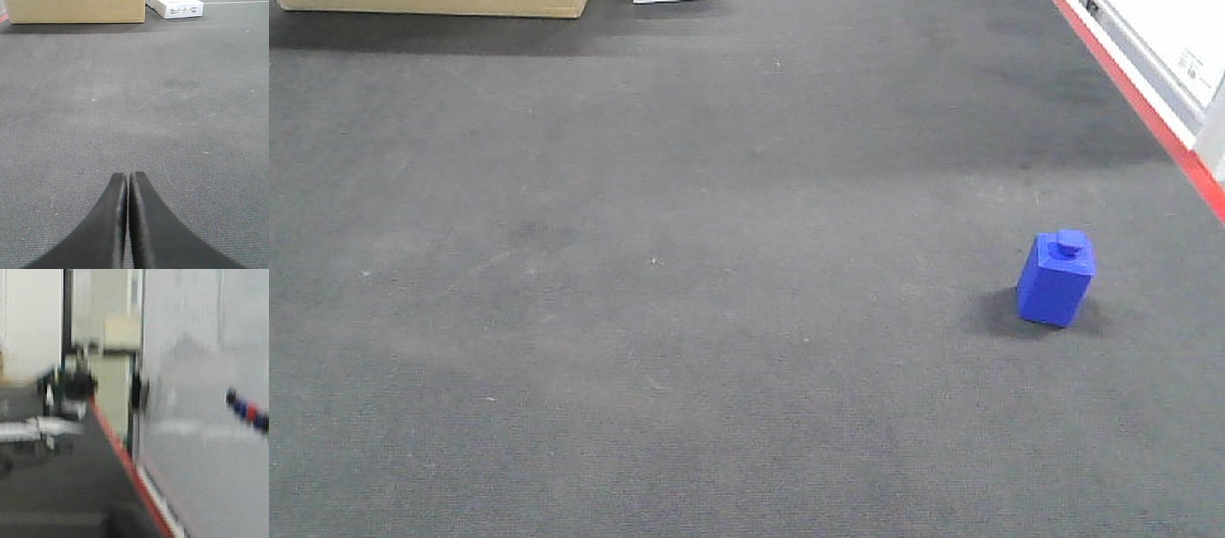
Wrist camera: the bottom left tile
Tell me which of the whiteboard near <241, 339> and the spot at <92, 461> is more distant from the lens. the spot at <92, 461>
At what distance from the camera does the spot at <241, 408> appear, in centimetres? 102.1cm
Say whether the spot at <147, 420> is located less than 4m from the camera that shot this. yep
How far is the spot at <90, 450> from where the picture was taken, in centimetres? 203.5cm
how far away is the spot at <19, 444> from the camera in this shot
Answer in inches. 83.1in
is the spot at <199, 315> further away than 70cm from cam yep
